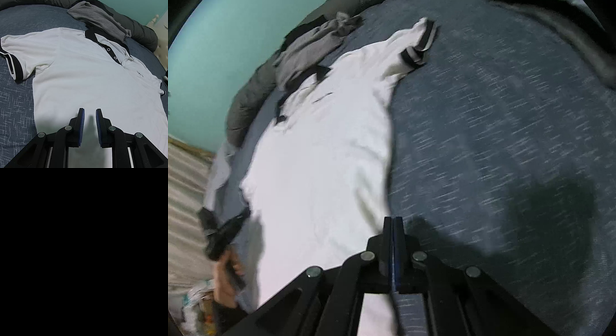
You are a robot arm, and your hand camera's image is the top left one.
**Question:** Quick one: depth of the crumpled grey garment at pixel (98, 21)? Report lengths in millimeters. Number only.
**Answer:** 437

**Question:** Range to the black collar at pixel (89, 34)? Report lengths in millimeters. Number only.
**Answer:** 316

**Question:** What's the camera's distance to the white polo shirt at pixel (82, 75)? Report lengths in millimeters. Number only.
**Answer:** 188

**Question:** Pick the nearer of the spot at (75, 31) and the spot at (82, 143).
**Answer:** spot at (82, 143)

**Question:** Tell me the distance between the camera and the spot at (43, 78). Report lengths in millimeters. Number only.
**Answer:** 146

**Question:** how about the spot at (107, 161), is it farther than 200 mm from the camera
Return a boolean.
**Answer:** false

